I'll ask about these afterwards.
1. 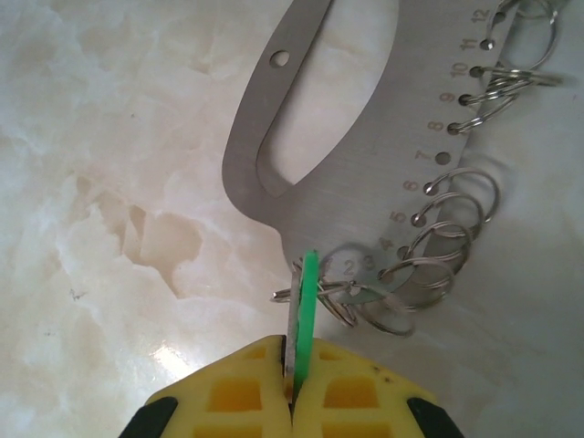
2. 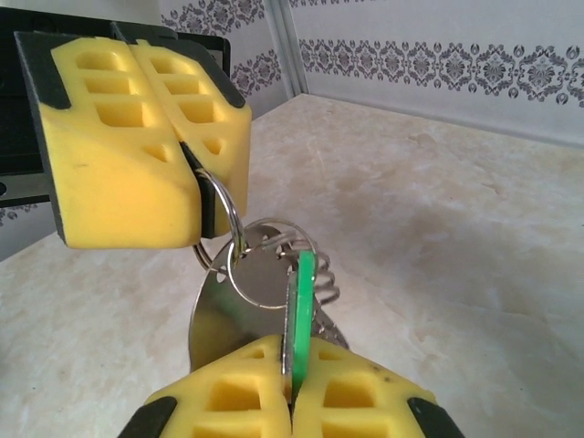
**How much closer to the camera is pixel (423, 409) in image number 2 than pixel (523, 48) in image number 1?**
5.6cm.

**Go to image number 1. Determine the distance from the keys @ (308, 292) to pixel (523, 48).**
Around 11.3cm.

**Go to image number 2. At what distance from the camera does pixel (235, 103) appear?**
Around 10.1cm.

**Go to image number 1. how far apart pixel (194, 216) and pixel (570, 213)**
Around 12.6cm.

